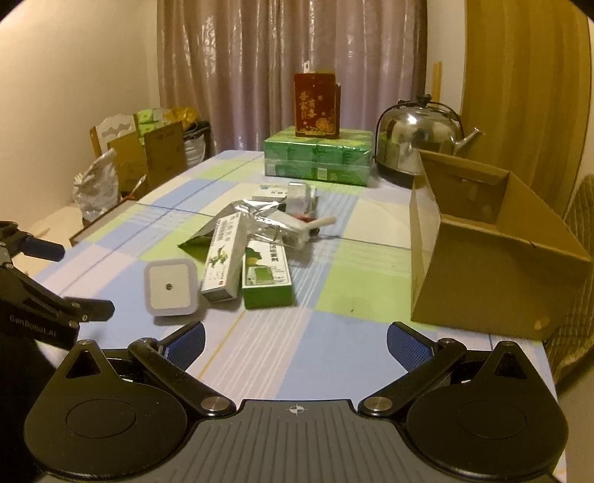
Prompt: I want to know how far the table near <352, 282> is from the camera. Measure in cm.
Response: About 35.7 cm

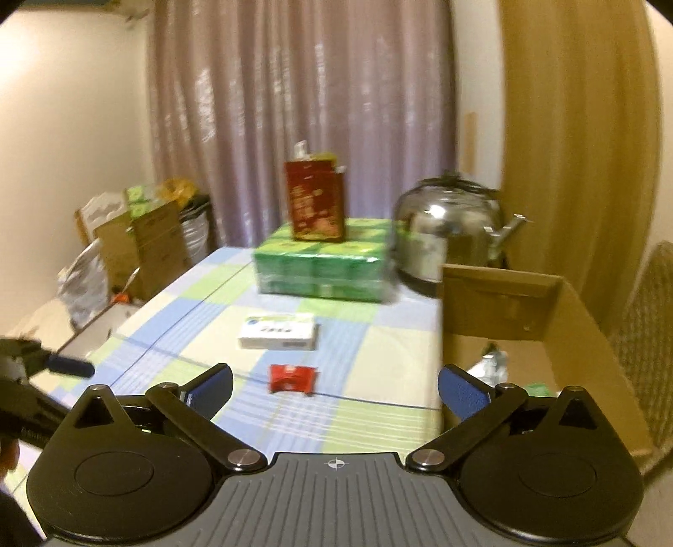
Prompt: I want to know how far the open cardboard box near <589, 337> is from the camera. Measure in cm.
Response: About 29.9 cm

